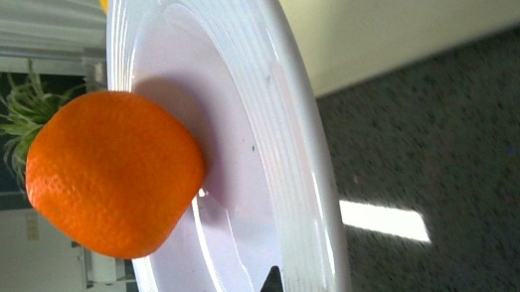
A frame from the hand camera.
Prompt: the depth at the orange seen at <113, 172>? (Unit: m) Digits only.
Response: 0.148

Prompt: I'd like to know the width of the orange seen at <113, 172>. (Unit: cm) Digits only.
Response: 6.4

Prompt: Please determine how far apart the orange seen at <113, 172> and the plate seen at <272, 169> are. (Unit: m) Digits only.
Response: 0.090

